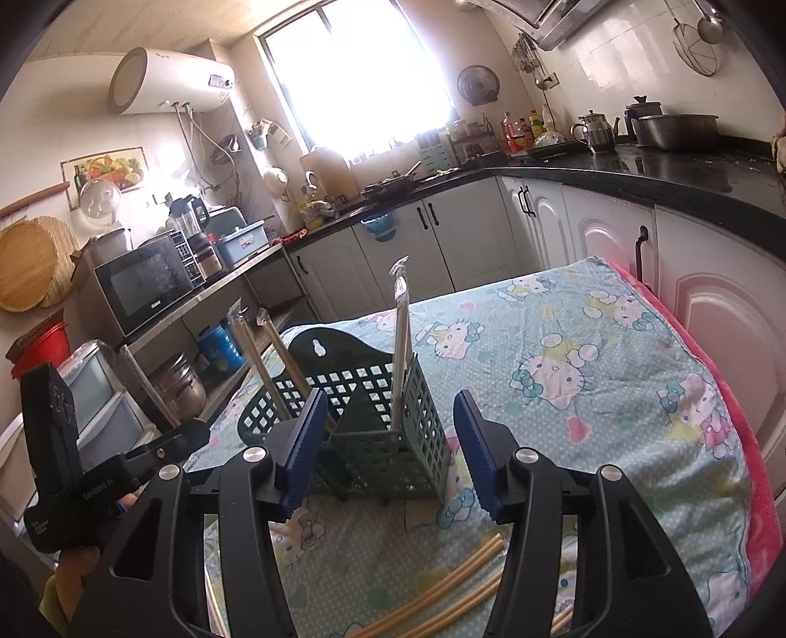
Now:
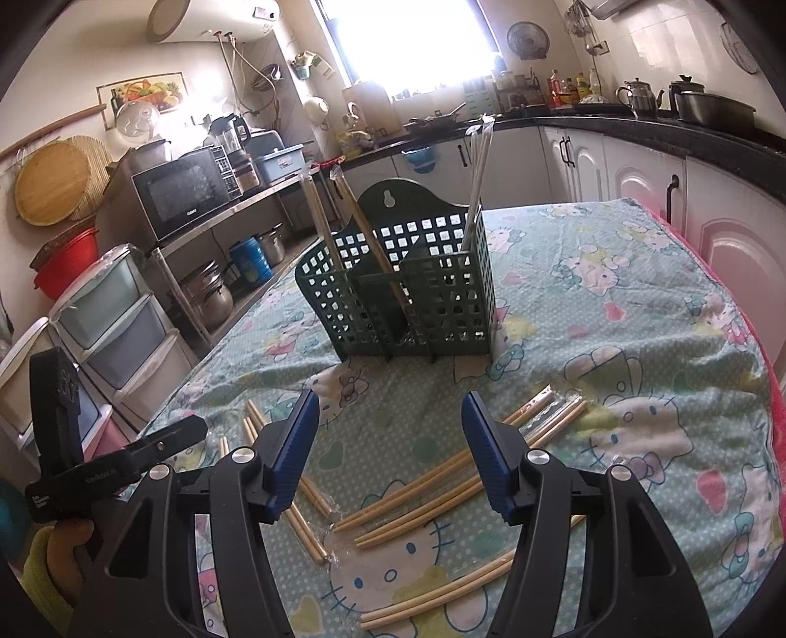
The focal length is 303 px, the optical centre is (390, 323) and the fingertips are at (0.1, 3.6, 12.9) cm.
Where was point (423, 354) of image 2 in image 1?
[376, 497]
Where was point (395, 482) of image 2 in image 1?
[354, 624]
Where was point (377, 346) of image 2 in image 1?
[330, 490]
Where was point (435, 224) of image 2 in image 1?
[370, 372]
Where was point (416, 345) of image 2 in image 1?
[366, 492]
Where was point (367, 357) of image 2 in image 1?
[323, 496]
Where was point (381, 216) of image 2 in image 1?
[314, 365]
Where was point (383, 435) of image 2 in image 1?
[341, 582]
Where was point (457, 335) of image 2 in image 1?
[403, 486]
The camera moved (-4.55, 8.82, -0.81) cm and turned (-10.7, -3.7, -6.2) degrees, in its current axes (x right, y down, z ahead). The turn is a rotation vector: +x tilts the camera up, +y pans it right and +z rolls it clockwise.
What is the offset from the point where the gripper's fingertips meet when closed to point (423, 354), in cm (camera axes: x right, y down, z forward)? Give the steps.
In image 1: (376, 497)
Lens distortion: too large to triangulate
Estimated depth ≈ 29.6 cm
Right of the camera = (x − centre x) × depth ÷ focal length = (423 − 390) × 29.6 ÷ 303 = 3.2 cm
Down from the camera = (y − centre y) × depth ÷ focal length = (354 − 323) × 29.6 ÷ 303 = 3.0 cm
From the fingertips = (right, down, depth) − fingertips = (3.2, 3.0, 29.6) − (0.1, 3.6, 12.9) = (3.1, -0.6, 16.7) cm
Between the fingers? no
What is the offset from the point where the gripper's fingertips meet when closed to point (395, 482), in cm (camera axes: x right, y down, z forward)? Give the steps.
In image 1: (354, 624)
Lens distortion: too large to triangulate
Estimated depth ≈ 19.6 cm
Right of the camera ≈ 0.4 cm
Down from the camera ≈ 11.4 cm
From the fingertips = (right, down, depth) − fingertips = (0.4, 11.4, 19.6) − (0.1, 3.6, 12.9) = (0.3, 7.8, 6.7) cm
Between the fingers? no
